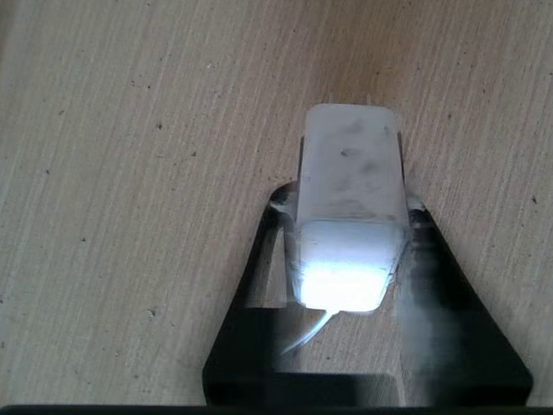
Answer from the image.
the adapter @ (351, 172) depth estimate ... 9.5 cm.
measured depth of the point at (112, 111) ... 19.6 cm.
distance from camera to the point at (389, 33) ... 15.9 cm.
